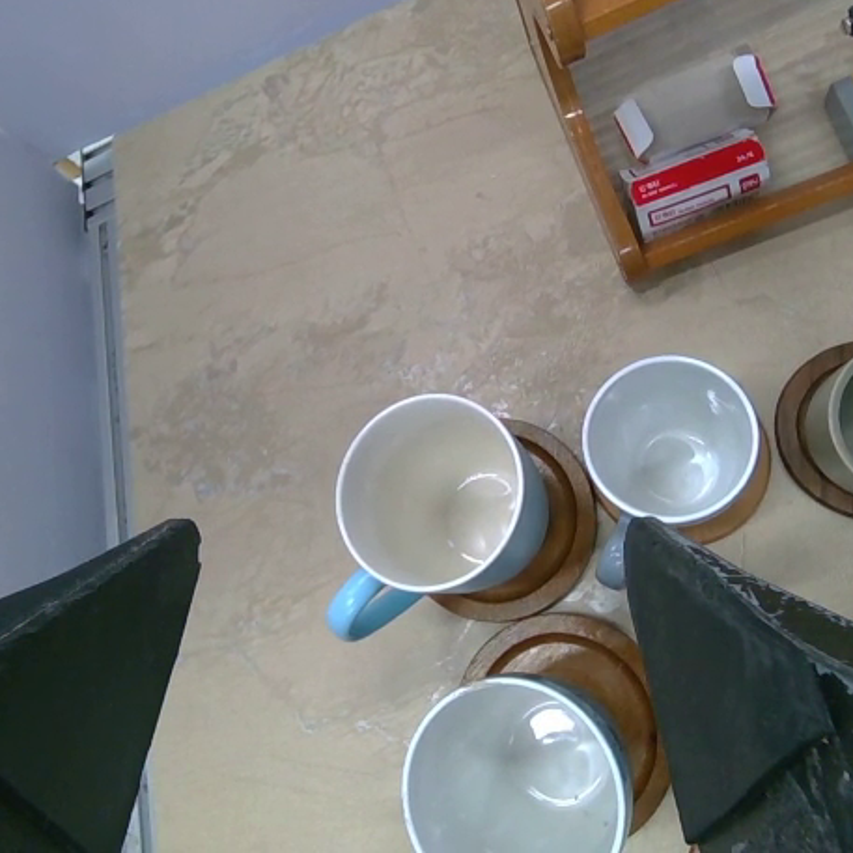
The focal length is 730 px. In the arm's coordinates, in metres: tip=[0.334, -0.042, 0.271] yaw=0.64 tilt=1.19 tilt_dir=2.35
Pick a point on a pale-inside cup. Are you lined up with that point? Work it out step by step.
Pale-inside cup: at (508, 773)
Spot straight below the gripper: (593, 612)
Gap right in the picture ≈ -0.041 m
Gap up in the picture ≈ -0.074 m
Picture right, in the arm's axes = (cos(yaw), sin(yaw)) = (cos(0.64), sin(0.64)) = (0.802, 0.597)
Picture up, in the arm's axes = (-sin(yaw), cos(yaw)) = (-0.597, 0.802)
Move = gap right × picture right + gap up × picture up = -0.041 × (0.802, 0.597) + (-0.074) × (-0.597, 0.802) = (0.011, -0.084) m
Goal = tip + move = (0.334, -0.042) + (0.011, -0.084) = (0.345, -0.126) m
Distance to move = √(0.011² + (-0.084)²) = 0.085 m
Lined up (within 0.02 m)? 0.085 ≥ 0.02, so no
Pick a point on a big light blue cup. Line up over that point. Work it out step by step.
Big light blue cup: at (443, 499)
Spot straight below the gripper: (593, 612)
Gap right in the picture ≈ -0.072 m
Gap up in the picture ≈ 0.059 m
Picture right, in the arm's axes = (cos(yaw), sin(yaw)) = (cos(0.64), sin(0.64)) = (0.802, 0.597)
Picture up, in the arm's axes = (-sin(yaw), cos(yaw)) = (-0.597, 0.802)
Move = gap right × picture right + gap up × picture up = -0.072 × (0.802, 0.597) + 0.059 × (-0.597, 0.802) = (-0.093, 0.004) m
Goal = tip + move = (0.334, -0.042) + (-0.093, 0.004) = (0.241, -0.038) m
Distance to move = √((-0.093)² + 0.004²) = 0.093 m
Lined up already (within 0.02 m)? 0.093 ≥ 0.02, so no
